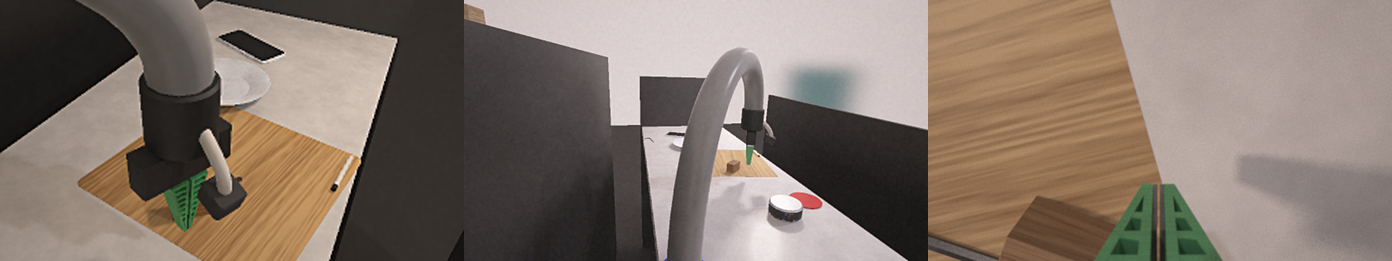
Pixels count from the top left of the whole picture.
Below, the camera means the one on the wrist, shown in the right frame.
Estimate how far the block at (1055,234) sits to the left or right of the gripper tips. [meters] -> Roughly 0.05 meters to the left for the block at (1055,234).
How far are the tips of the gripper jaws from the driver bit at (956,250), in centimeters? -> 14 centimeters from the fingertips.
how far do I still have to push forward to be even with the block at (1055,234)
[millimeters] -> Roughly 26 millimeters.
